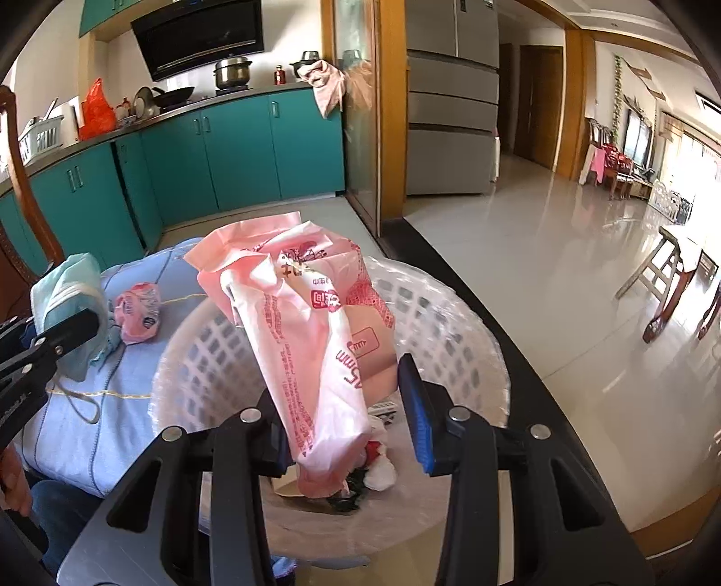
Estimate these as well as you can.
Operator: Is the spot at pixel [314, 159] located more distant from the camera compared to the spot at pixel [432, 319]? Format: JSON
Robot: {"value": true}
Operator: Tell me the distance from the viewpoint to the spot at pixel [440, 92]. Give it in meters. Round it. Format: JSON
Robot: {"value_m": 1.3}
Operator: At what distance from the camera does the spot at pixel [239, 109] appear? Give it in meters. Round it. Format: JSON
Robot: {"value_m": 1.2}
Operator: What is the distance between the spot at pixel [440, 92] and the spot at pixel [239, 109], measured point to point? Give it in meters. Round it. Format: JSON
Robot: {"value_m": 1.2}
